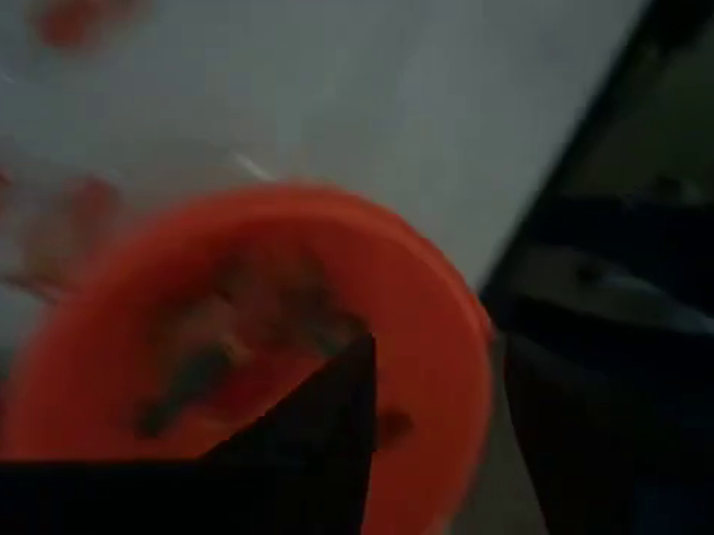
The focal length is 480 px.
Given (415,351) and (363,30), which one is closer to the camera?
(415,351)

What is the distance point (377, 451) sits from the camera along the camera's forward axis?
20.1 centimetres

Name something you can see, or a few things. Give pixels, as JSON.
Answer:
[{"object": "orange bucket", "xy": [240, 349]}]

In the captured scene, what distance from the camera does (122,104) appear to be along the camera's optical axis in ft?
0.715

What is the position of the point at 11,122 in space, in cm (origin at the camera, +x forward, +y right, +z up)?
(20.8, -14.0, 5.9)

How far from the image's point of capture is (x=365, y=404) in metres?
0.081

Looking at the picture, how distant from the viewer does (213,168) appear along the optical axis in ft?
0.769

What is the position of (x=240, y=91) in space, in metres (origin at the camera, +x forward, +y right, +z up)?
(0.231, -0.054, 0.082)

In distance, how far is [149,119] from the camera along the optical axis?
0.729 feet

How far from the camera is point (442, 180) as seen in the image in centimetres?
27.0

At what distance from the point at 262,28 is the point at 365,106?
59mm

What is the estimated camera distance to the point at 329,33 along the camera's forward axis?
0.238 metres

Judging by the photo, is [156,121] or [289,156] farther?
[289,156]

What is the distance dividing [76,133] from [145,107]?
30mm

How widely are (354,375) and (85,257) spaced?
18.9 centimetres

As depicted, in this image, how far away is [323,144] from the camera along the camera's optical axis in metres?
0.247

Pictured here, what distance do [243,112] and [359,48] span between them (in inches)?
2.63

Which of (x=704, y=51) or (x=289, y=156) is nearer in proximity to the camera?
(x=289, y=156)
